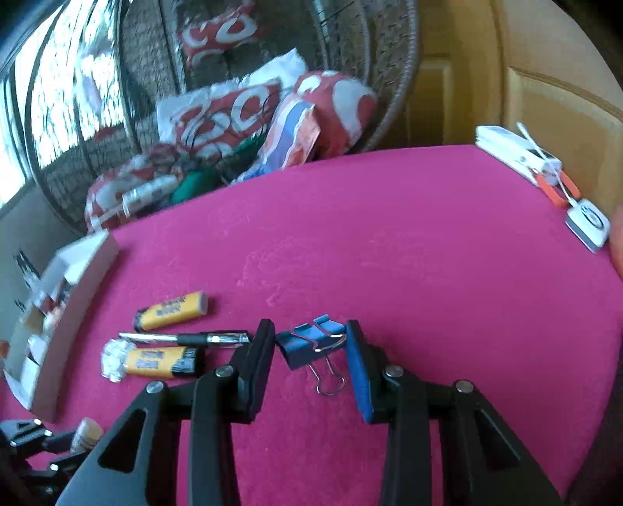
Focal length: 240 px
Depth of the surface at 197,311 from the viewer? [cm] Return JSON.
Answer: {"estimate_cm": 16.9}
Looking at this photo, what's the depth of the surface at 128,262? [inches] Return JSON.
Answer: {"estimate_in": 10.4}
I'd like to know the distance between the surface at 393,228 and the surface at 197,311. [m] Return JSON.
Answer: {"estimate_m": 0.177}
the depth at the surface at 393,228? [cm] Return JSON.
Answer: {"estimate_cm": 20.0}
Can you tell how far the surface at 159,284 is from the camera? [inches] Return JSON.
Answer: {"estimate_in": 8.5}
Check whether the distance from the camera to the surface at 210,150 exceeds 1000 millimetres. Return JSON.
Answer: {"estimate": false}
